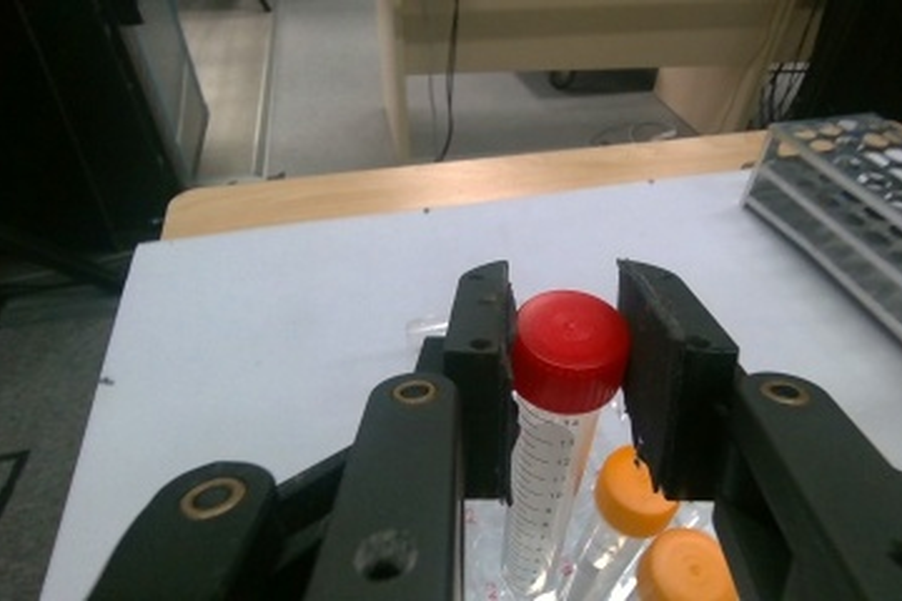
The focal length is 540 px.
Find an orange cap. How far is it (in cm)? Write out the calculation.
Position in the image: (635, 509)
Edges: (604, 466), (657, 532)
Size in the image = √((657 − 604)² + (532 − 466)²) = 85 px
True size ≈ 2.0 cm
Depth = focal length × true size / size in the image = 540 × 2.0 / 85 = 12.7 cm
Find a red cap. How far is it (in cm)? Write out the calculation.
Position in the image: (572, 336)
Edges: (570, 291), (570, 411)
Size in the image = 411 − 291 = 120 px
True size ≈ 2.2 cm
Depth = focal length × true size / size in the image = 540 × 2.2 / 120 = 9.9 cm
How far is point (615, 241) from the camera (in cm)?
40.9
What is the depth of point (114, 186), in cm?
121.0
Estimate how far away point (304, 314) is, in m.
0.333
